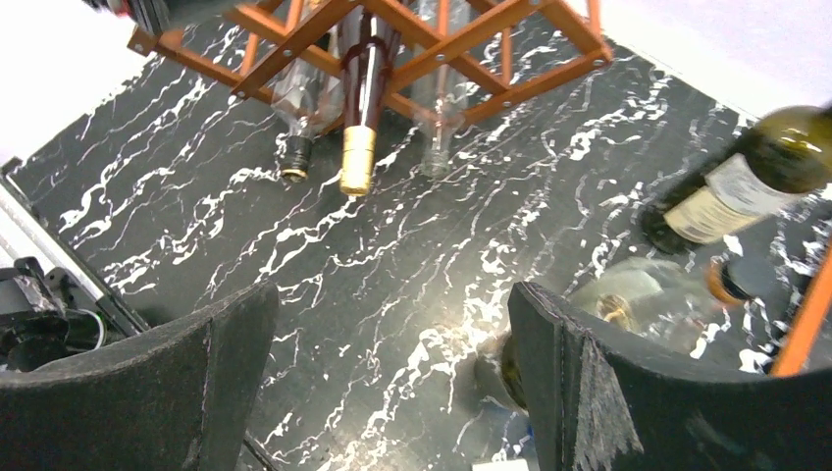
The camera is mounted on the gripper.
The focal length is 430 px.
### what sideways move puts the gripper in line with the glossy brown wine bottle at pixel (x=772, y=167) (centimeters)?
right 29.6

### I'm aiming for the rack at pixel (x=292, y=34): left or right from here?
left

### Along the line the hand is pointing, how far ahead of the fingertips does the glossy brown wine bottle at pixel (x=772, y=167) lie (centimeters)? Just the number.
17.6

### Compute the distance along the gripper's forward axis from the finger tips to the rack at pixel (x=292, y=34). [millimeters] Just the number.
329

